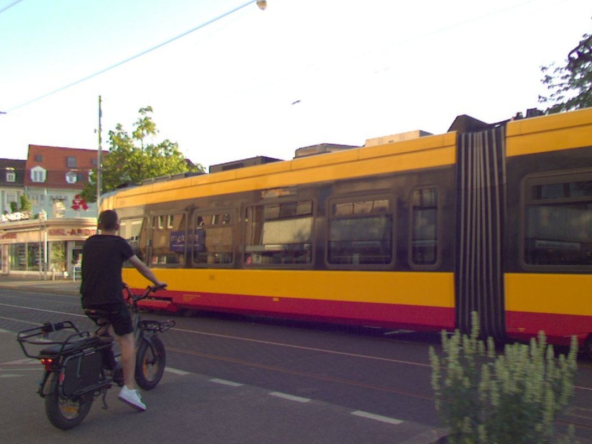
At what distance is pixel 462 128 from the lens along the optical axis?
8.10m

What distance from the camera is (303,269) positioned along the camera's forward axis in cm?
1017

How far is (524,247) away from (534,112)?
5.86 ft

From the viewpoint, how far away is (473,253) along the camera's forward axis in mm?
7861

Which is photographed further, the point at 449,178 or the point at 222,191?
the point at 222,191

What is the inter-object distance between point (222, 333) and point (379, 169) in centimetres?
419

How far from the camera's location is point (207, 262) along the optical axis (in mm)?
12126

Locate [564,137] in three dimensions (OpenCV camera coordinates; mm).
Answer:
(3490, -1071, 7022)

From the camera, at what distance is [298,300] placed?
10.3 metres

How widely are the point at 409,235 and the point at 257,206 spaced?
3105 millimetres

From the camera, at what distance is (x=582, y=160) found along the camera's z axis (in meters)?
6.72

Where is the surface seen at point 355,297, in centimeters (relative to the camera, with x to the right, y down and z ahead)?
(102, 125, 932)

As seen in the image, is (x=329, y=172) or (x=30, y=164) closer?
(x=329, y=172)

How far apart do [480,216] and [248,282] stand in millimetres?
5118

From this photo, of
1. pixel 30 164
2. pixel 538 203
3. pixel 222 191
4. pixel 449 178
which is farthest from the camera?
pixel 30 164

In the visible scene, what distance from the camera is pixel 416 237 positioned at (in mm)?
10152

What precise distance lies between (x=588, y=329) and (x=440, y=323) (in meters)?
2.13

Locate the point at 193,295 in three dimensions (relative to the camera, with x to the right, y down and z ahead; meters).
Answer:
(-2.29, 1.62, 12.60)

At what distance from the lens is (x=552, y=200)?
7.03 metres

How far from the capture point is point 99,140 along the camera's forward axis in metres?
33.5

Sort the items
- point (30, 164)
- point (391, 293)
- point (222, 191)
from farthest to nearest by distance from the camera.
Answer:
1. point (30, 164)
2. point (222, 191)
3. point (391, 293)

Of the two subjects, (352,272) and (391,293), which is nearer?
(391,293)

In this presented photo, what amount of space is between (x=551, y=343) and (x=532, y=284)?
1517mm
